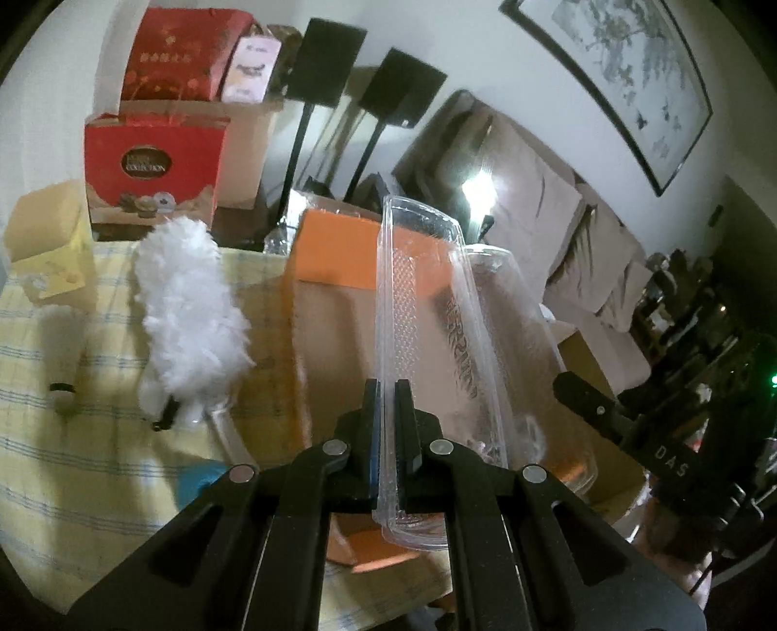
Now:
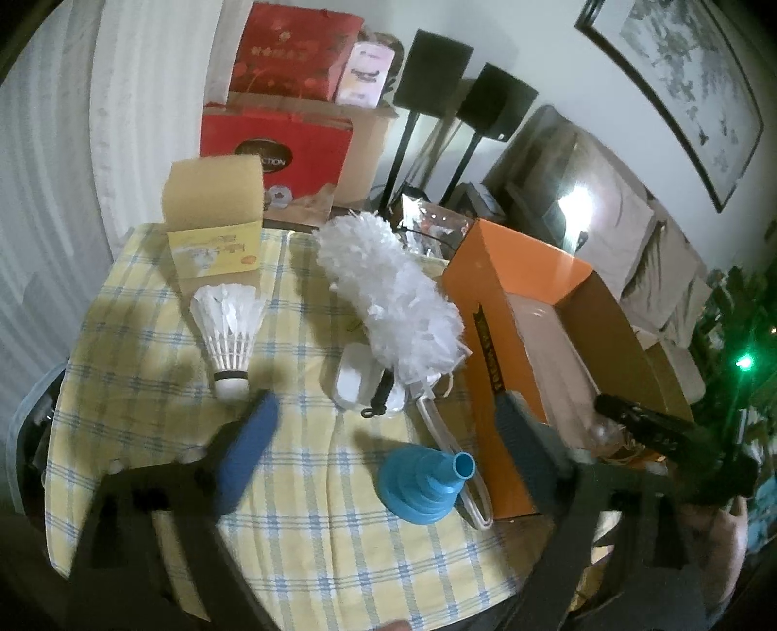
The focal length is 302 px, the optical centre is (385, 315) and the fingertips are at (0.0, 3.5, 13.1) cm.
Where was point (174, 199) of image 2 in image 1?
[14, 232]
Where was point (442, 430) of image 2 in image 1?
[237, 447]
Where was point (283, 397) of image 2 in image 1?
[101, 408]
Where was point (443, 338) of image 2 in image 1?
[216, 348]
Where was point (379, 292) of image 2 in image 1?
[160, 302]
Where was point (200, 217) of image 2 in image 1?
[34, 245]
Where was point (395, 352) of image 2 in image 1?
[162, 365]
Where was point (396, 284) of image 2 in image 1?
[176, 292]
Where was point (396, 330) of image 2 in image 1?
[165, 342]
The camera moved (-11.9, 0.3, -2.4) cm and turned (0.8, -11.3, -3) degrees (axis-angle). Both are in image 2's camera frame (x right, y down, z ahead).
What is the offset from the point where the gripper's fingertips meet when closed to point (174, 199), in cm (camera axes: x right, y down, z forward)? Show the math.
In image 1: (14, 232)
Lens distortion: too large to triangulate
Depth by eye ≈ 15.6 cm
Right of the camera ≈ -14.2 cm
Down from the camera ≈ -7.9 cm
Offset = (right, down, depth) − fingertips = (-14.2, -7.9, 15.6) − (0.0, 3.5, 13.1) = (-14.2, -11.4, 2.5) cm
Is that point where the fingertips would close? no
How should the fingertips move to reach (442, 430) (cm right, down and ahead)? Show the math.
In image 1: (237, 447)
Lens distortion: too large to triangulate
Depth by eye ≈ 22.7 cm
Right of the camera ≈ 4.6 cm
Down from the camera ≈ 9.2 cm
Offset = (right, down, depth) − fingertips = (4.6, 9.2, 22.7) − (0.0, 3.5, 13.1) = (4.6, 5.7, 9.6) cm
Is that point where the fingertips would close? no
